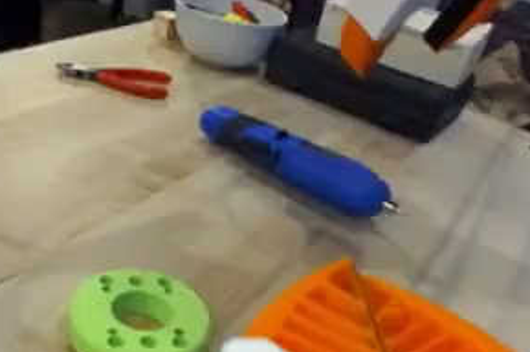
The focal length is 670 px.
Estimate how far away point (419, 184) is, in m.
0.691
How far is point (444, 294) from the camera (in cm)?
52.6
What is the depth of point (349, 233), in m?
0.581
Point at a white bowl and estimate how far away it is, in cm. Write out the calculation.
Position in the image: (224, 43)
Edges: (177, 18), (271, 39)
Apparent span = sqrt((271 - 177)**2 + (39 - 18)**2) = 96 px
Physical span ~ 12.5 cm
Depth = focal length * physical span / apparent span = 670 * 12.5 / 96 = 87.2 cm
